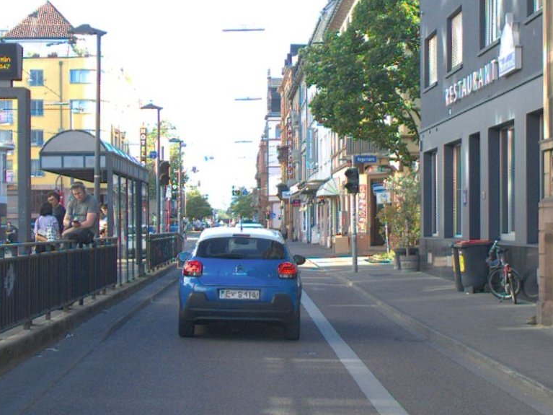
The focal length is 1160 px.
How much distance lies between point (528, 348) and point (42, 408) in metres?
6.52

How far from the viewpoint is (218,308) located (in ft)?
49.9

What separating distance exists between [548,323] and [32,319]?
7355mm

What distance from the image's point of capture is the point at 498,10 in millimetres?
25647

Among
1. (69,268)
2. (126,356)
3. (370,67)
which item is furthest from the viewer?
(370,67)

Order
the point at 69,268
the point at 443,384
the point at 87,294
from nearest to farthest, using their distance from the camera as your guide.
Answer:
the point at 443,384, the point at 69,268, the point at 87,294

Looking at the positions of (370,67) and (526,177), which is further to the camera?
(370,67)

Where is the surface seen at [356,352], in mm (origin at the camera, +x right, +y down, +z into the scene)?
(989, 1701, 14321)

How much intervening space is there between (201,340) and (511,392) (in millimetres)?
4884

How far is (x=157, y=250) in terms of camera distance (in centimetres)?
3164

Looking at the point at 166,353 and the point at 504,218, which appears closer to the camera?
the point at 166,353

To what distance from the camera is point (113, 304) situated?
18.6 m

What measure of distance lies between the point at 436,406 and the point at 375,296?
13.5 meters

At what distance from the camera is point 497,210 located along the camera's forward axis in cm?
2531

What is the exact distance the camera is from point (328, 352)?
557 inches

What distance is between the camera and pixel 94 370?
39.1ft

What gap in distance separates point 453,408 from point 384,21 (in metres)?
34.6

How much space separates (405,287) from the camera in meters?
24.6

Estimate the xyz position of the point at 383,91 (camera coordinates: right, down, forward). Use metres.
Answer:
(3.96, -4.08, 43.12)

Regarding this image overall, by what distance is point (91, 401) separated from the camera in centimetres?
1011

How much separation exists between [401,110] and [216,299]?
108ft

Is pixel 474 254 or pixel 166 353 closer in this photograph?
pixel 166 353

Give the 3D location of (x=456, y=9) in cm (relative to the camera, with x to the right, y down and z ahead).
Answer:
(461, -484, 3000)
